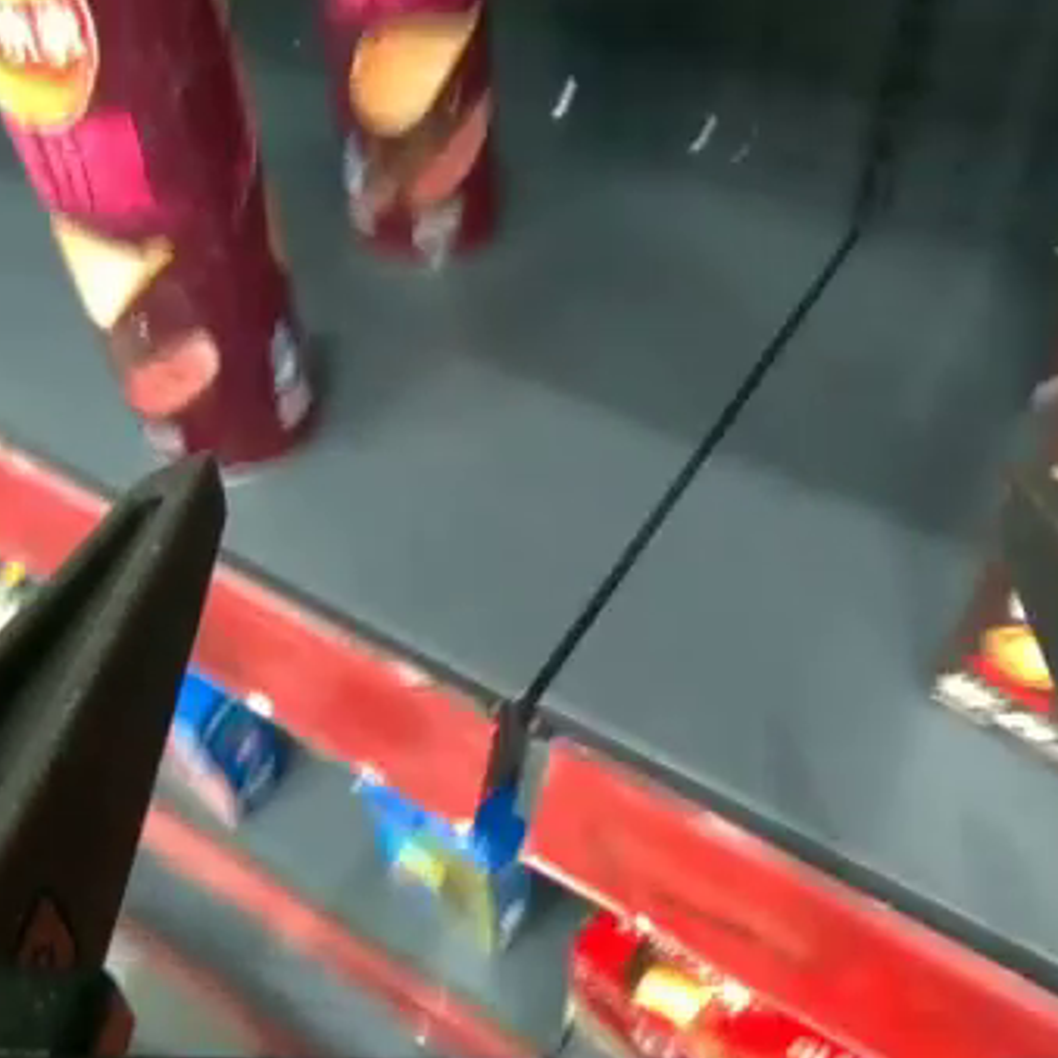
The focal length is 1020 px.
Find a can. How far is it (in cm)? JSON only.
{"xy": [95, 35], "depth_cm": 24.3}
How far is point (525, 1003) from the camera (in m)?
0.606
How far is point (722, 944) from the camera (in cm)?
27.4
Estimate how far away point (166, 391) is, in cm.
33.1
